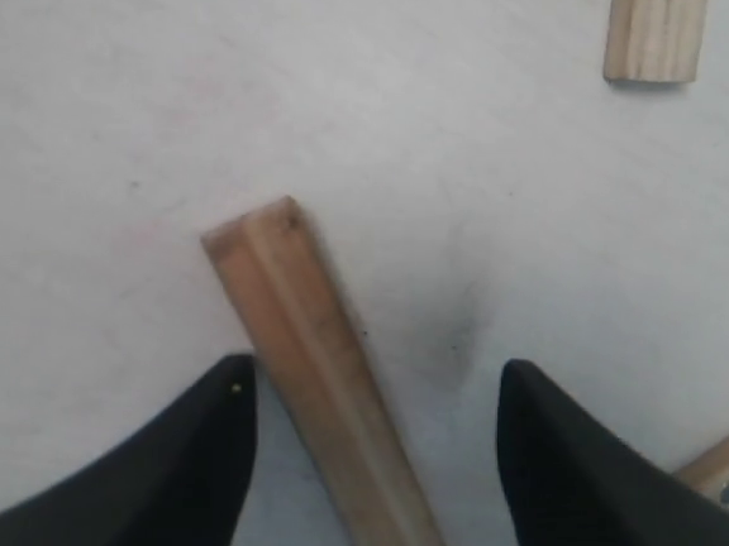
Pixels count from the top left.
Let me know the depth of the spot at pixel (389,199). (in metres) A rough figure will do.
0.12m.
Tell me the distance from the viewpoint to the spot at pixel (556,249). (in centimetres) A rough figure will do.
14cm.
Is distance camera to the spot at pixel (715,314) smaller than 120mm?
No.
